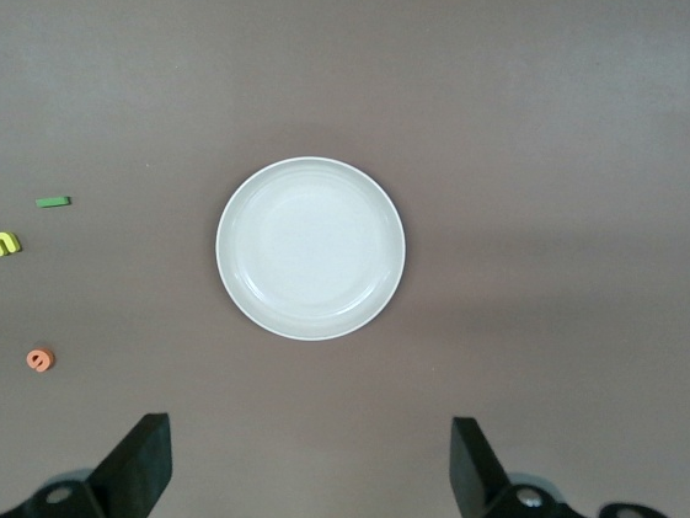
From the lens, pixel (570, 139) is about 0.500 m away.
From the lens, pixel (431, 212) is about 0.516 m away.
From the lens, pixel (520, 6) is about 0.469 m away.
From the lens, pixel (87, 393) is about 0.560 m away.
